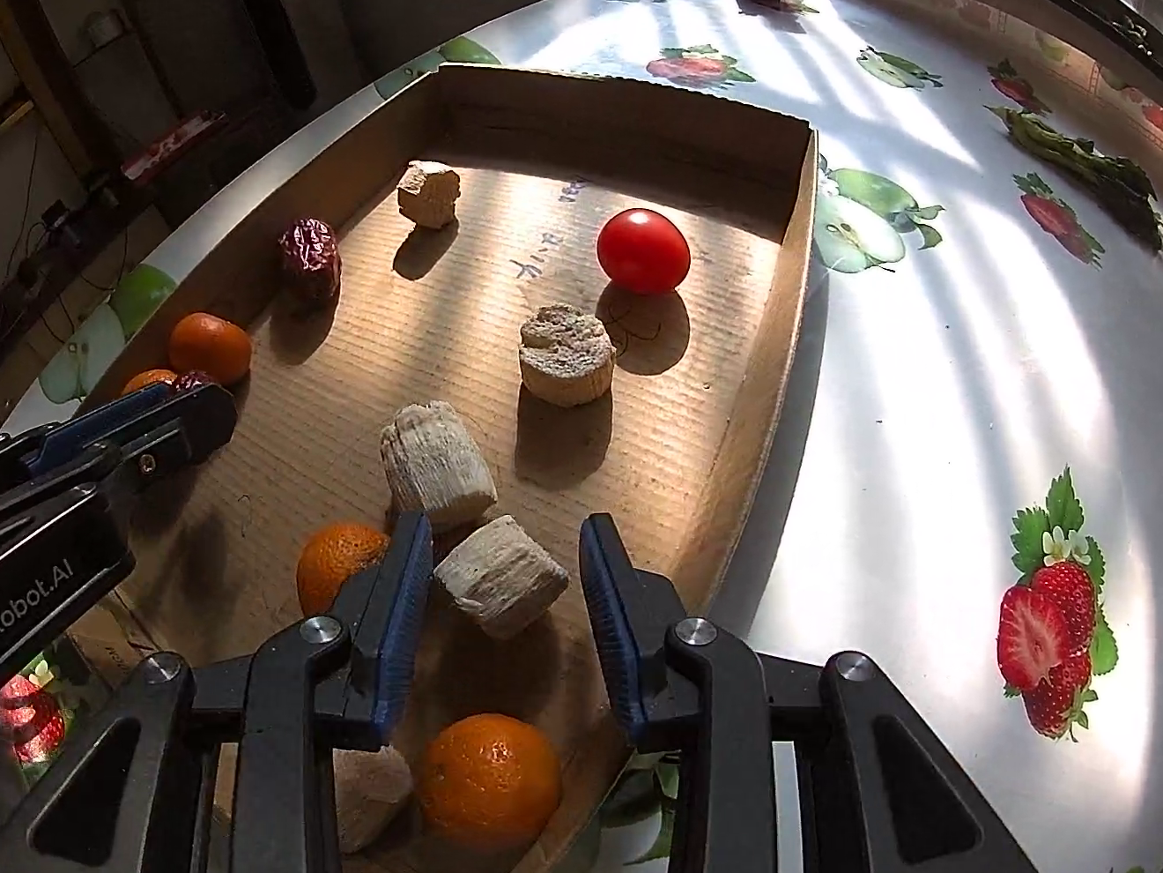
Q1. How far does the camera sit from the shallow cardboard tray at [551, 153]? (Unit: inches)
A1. 9.7 inches

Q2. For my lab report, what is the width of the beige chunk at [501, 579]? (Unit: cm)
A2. 2.5 centimeters

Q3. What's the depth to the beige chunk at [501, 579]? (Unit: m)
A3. 0.116 meters

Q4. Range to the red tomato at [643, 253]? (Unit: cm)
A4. 16.9 centimeters

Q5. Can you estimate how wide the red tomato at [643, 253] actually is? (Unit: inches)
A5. 1.2 inches

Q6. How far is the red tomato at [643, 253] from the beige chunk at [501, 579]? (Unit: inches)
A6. 4.4 inches

